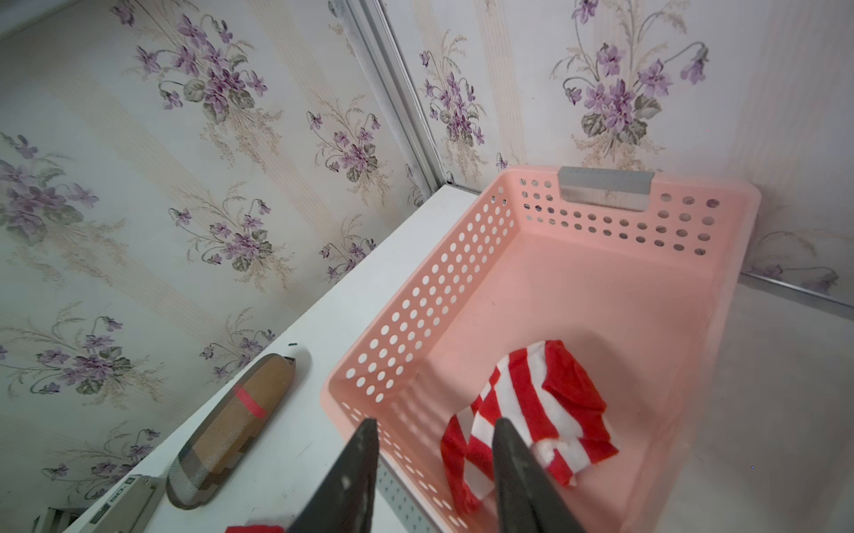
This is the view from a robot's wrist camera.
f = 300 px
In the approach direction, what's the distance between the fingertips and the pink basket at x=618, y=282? 189 millimeters.
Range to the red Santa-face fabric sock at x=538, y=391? 204 millimeters.
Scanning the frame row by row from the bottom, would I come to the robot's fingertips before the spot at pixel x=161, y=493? No.
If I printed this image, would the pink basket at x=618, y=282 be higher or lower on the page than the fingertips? Higher.
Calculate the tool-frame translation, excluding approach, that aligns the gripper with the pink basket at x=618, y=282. 179 millimeters right; 54 millimeters down.
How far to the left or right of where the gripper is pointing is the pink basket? 179 millimeters right.
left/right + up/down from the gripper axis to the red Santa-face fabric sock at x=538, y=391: 73 millimeters right; 75 millimeters down.
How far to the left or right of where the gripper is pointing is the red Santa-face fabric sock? 73 millimeters right.
